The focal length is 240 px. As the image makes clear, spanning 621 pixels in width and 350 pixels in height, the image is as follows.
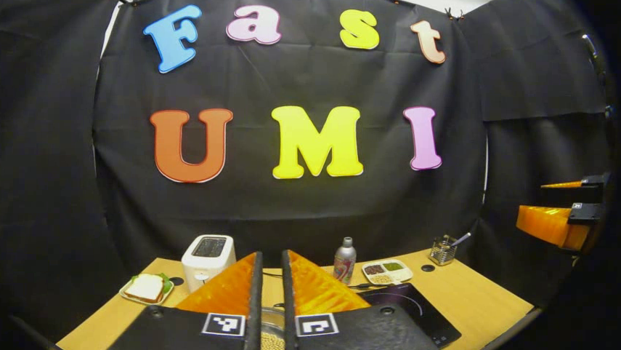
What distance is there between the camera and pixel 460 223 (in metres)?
0.902

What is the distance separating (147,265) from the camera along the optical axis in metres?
0.696

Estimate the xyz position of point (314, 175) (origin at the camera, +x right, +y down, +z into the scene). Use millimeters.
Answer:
(13, 1, 821)

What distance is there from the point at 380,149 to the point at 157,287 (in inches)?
35.54

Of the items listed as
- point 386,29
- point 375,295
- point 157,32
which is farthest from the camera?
point 386,29

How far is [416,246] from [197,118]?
1.087m

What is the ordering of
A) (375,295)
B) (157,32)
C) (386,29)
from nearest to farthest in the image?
(375,295), (157,32), (386,29)

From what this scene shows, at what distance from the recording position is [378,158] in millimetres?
861

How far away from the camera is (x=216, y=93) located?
70.6 centimetres

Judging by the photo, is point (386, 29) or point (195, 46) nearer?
point (195, 46)

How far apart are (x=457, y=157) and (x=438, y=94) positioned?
1.060 feet

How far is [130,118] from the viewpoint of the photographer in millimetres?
626

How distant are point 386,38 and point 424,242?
3.481 feet

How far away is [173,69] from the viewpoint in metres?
0.649

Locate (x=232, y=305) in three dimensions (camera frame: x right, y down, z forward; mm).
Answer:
(-30, 64, 81)

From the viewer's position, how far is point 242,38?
69.8cm

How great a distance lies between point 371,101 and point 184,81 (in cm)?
70.9

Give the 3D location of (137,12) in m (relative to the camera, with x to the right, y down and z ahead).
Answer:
(-0.726, -0.789, 0.547)

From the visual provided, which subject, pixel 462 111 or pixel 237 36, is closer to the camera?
pixel 237 36

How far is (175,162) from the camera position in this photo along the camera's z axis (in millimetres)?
696

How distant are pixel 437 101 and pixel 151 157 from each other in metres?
1.176

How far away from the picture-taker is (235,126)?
73.7 centimetres
